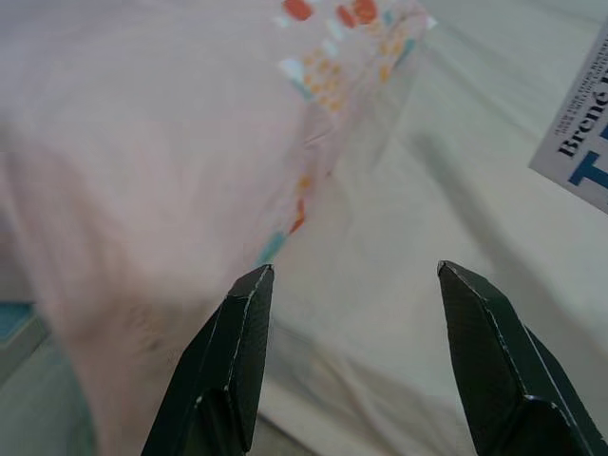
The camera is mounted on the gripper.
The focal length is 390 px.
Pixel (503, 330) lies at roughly 78 mm from the camera.
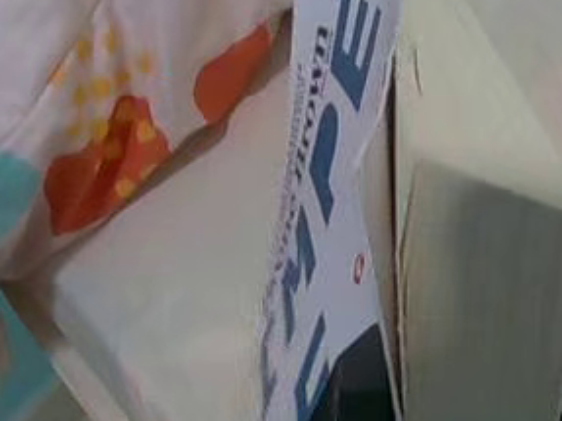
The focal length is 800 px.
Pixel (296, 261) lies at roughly 204 mm from the camera.
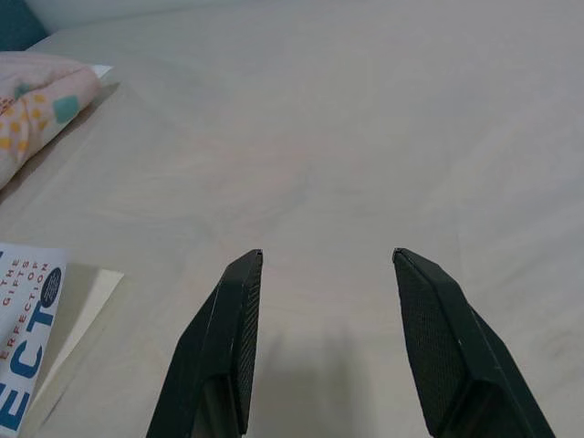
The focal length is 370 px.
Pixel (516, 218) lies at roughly 299 mm from the camera.
